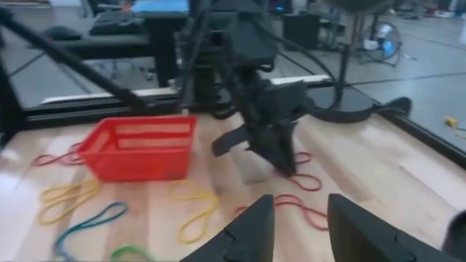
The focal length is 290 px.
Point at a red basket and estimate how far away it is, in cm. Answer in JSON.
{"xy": [136, 161], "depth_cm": 39.7}
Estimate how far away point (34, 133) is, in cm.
53.2
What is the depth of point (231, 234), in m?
0.072
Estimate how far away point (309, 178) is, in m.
0.446
